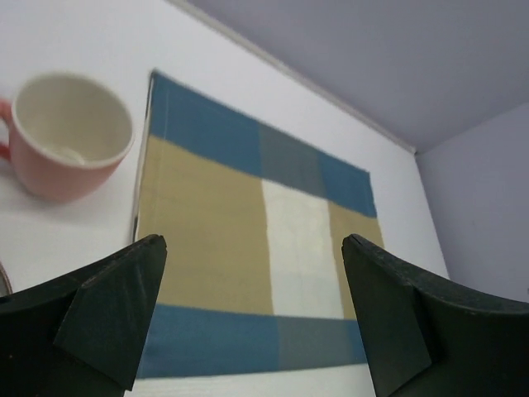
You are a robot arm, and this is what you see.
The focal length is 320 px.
Distance of the mug from the gripper fingertips in millimetres?
Answer: 238 millimetres
